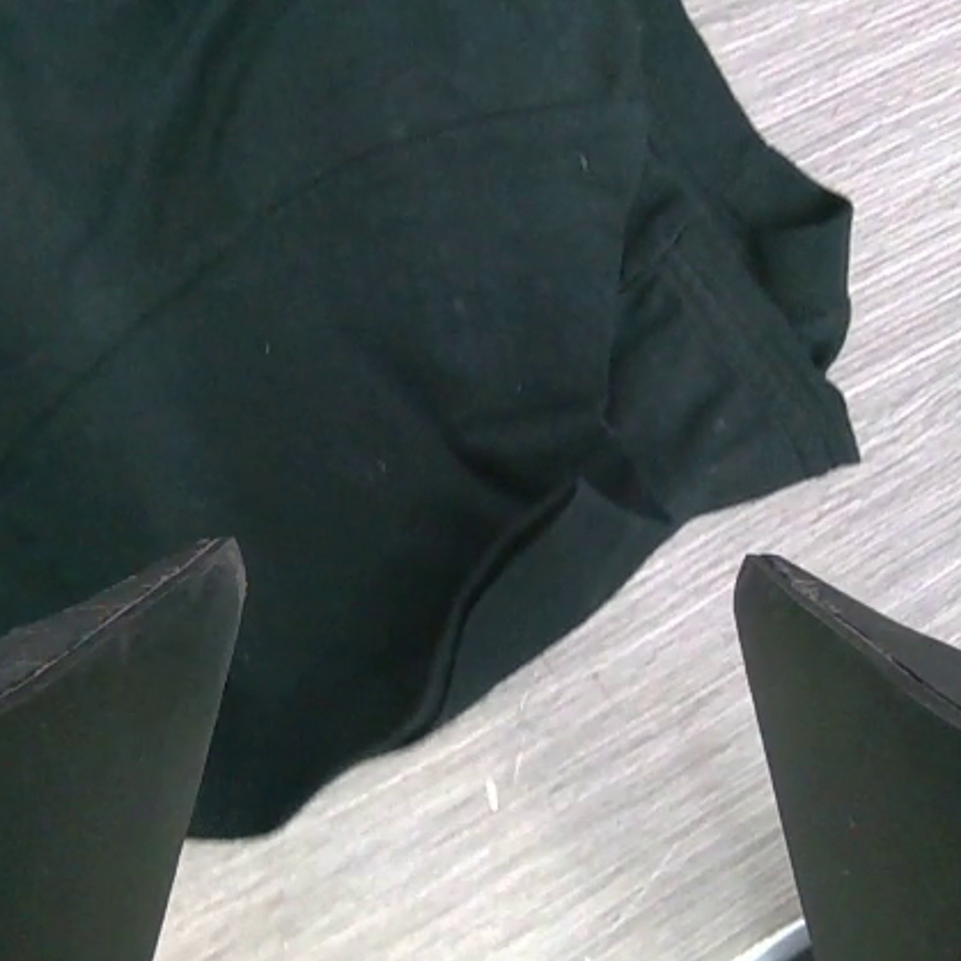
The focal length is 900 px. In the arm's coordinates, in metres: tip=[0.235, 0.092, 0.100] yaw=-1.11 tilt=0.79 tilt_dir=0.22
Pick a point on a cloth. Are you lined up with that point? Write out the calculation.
Cloth: pixel (377, 253)
Spot straight below the gripper: (418, 509)
Gap right in the picture ≈ -0.010 m
Gap up in the picture ≈ 0.062 m
Picture right, in the arm's axes = (cos(yaw), sin(yaw)) = (cos(-1.11), sin(-1.11)) = (0.445, -0.896)
Picture up, in the arm's axes = (-sin(yaw), cos(yaw)) = (0.896, 0.445)
Move = gap right × picture right + gap up × picture up = -0.010 × (0.445, -0.896) + 0.062 × (0.896, 0.445) = (0.051, 0.037) m
Goal = tip + move = (0.235, 0.092) + (0.051, 0.037) = (0.286, 0.129) m
Distance to move = √(0.051² + 0.037²) = 0.063 m
Lined up (within 0.02 m)? 0.063 ≥ 0.02, so no
